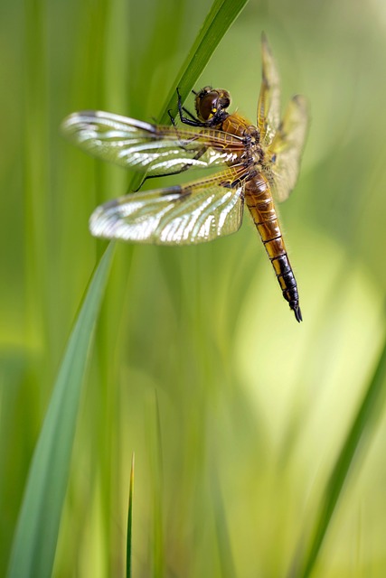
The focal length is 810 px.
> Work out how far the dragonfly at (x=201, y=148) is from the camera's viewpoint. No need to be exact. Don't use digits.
fourteen centimetres
